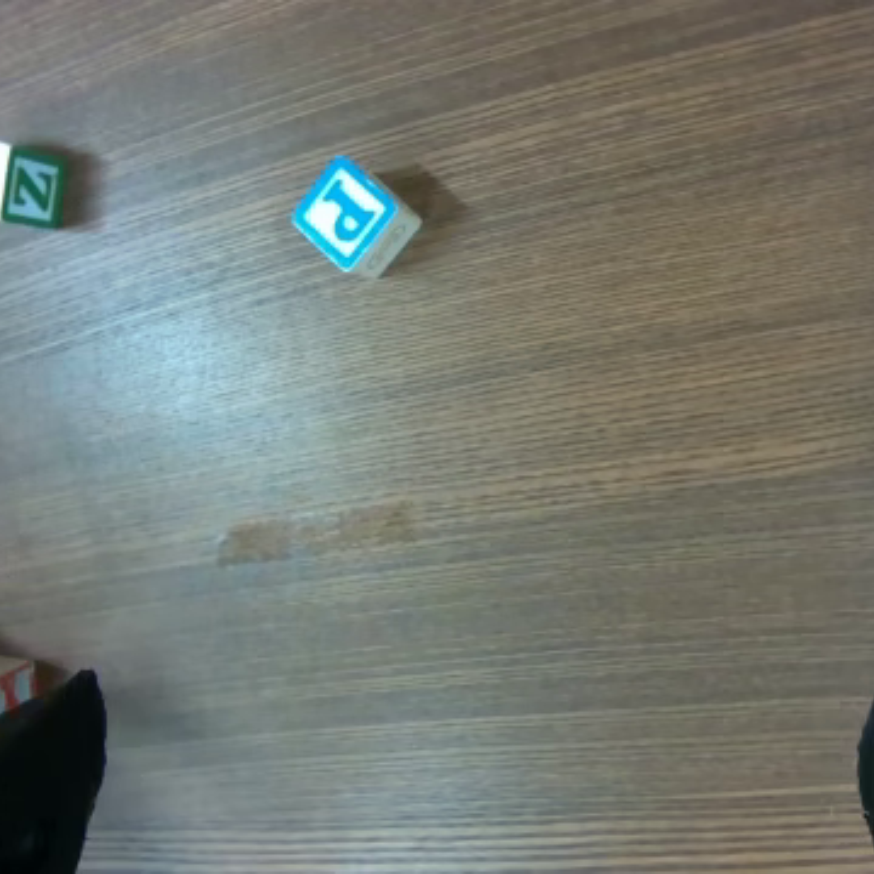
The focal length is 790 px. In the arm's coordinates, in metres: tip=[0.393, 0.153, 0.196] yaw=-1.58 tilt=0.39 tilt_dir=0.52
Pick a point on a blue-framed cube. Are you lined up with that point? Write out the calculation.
Blue-framed cube: at (353, 217)
Going straight down, the gripper lands at: (597, 479)
Gap right in the image ≈ -0.084 m
Gap up in the image ≈ 0.093 m
Image right, in the arm's axes = (cos(yaw), sin(yaw)) = (cos(-1.58), sin(-1.58)) = (-0.009, -1.000)
Image up, in the arm's axes = (-sin(yaw), cos(yaw)) = (1.000, -0.009)
Move = gap right · image right + gap up · image up = -0.084 · (-0.009, -1.000) + 0.093 · (1.000, -0.009) = (0.094, 0.083) m
Goal = tip + move = (0.393, 0.153) + (0.094, 0.083) = (0.487, 0.236) m
Length of the move = √(0.094² + 0.083²) = 0.125 m
Lined up (within 0.02 m)? 0.125 ≥ 0.02, so no
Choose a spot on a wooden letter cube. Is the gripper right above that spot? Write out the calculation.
Wooden letter cube: at (1, 180)
Going straight down, the gripper lands at: (597, 479)
Gap right in the image ≈ -0.230 m
Gap up in the image ≈ 0.114 m
Image right, in the arm's axes = (cos(yaw), sin(yaw)) = (cos(-1.58), sin(-1.58)) = (-0.009, -1.000)
Image up, in the arm's axes = (-sin(yaw), cos(yaw)) = (1.000, -0.009)
Move = gap right · image right + gap up · image up = -0.230 · (-0.009, -1.000) + 0.114 · (1.000, -0.009) = (0.116, 0.229) m
Goal = tip + move = (0.393, 0.153) + (0.116, 0.229) = (0.509, 0.382) m
Length of the move = √(0.116² + 0.229²) = 0.257 m
Lined up (within 0.02 m)? 0.257 ≥ 0.02, so no
